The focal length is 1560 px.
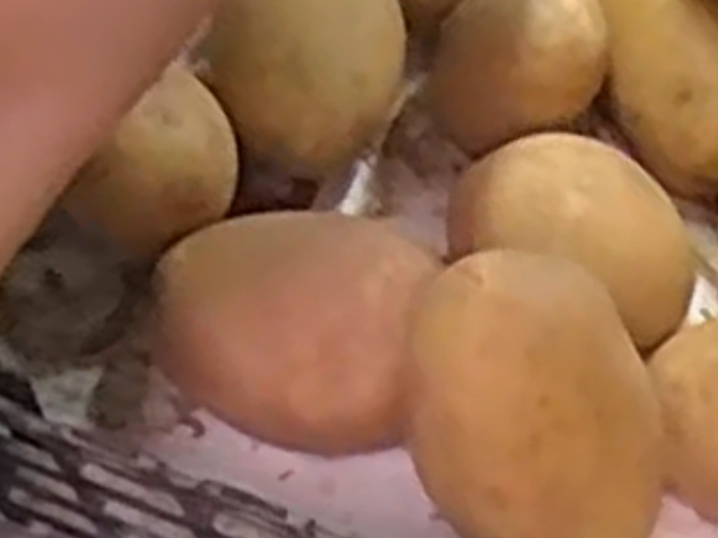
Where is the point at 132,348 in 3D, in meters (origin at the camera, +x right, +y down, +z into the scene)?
(-0.075, 0.027, 0.529)

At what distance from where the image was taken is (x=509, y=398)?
1.360 ft

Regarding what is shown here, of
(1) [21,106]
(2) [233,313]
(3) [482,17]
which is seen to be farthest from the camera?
(3) [482,17]

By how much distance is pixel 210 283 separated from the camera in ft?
1.56

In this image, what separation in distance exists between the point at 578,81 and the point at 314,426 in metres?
0.15

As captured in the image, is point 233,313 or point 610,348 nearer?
point 610,348

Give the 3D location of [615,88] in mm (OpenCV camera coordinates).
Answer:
(89, -63, 536)

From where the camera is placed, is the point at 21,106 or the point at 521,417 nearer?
the point at 21,106

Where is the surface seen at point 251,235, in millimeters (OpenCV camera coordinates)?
(-33, -10, 483)

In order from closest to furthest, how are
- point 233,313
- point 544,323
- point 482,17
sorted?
1. point 544,323
2. point 233,313
3. point 482,17

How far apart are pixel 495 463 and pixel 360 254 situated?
84 mm

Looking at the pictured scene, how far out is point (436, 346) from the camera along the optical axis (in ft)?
1.37

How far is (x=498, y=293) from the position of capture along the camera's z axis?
414 millimetres

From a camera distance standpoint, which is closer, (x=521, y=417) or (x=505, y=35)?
(x=521, y=417)

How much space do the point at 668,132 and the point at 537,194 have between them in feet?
0.26

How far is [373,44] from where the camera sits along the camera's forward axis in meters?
0.53

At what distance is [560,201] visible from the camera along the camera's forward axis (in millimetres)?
467

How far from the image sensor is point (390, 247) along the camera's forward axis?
0.47 m

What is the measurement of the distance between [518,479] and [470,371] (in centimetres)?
3.7

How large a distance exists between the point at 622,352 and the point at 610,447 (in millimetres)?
27

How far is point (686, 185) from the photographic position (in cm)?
53.5

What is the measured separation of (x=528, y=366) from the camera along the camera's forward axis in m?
0.41
